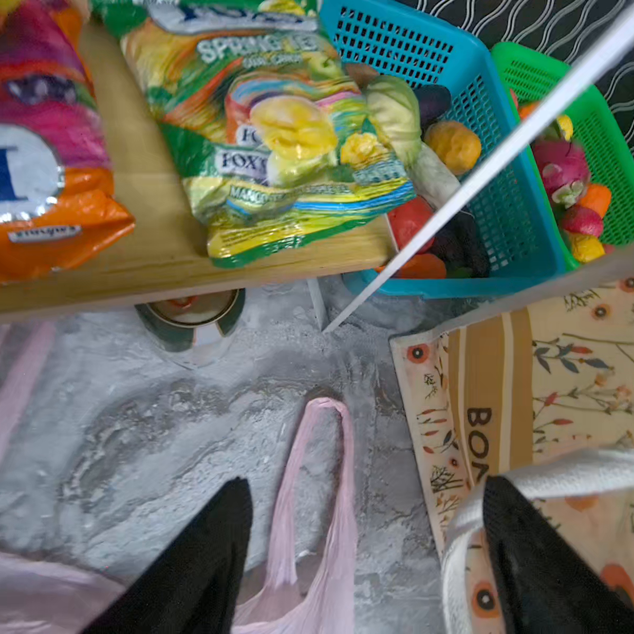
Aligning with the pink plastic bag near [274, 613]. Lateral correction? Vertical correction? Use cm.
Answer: 6.9 to the left and 22.9 down
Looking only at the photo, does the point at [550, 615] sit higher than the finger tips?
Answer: no
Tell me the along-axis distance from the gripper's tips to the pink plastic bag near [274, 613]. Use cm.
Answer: 7.7
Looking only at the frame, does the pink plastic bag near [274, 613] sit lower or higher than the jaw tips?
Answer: lower
